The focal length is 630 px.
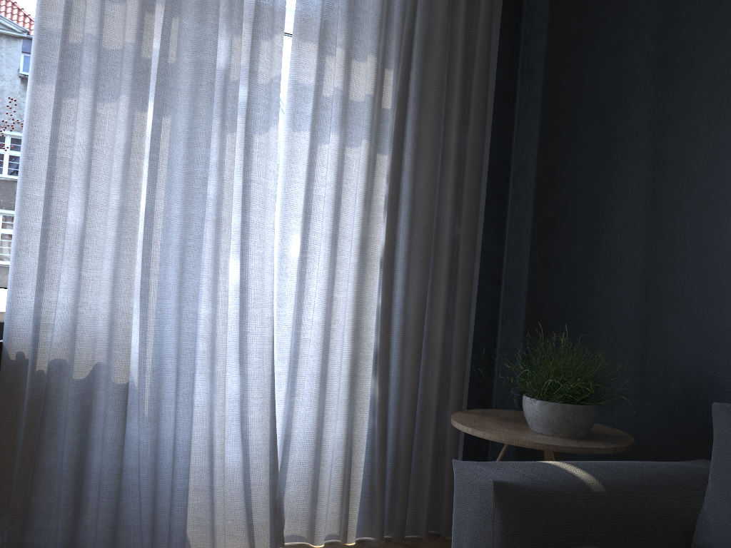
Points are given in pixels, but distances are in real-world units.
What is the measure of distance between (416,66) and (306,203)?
789 millimetres

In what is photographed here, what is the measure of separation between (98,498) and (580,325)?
191cm

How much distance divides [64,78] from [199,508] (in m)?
1.57

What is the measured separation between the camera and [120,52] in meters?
2.21

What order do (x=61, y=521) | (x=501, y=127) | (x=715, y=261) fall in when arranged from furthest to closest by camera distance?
(x=501, y=127) > (x=61, y=521) > (x=715, y=261)

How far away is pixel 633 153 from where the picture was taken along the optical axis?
2.36 m

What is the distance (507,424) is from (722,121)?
119 cm

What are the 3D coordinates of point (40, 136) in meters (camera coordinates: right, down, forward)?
(-1.09, -0.50, 2.13)

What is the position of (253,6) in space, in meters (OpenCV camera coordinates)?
(-0.43, -1.06, 2.42)

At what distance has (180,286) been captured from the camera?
7.52 ft

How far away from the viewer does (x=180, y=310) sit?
2.28m

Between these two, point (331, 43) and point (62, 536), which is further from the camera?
point (331, 43)

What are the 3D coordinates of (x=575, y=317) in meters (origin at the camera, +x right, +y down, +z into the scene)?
(0.85, 0.13, 2.57)

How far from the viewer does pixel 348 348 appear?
2.58 m

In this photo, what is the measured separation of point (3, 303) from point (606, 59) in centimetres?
255

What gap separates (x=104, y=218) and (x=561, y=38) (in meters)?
2.07

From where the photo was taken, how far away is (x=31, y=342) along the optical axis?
210cm

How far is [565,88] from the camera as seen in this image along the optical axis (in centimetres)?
275

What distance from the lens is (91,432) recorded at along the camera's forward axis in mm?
2206

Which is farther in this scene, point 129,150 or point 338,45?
point 338,45

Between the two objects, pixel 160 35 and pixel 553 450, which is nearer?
pixel 553 450

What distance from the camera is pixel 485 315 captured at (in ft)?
9.92

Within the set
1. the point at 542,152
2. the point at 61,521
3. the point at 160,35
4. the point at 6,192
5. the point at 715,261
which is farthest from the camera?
the point at 542,152
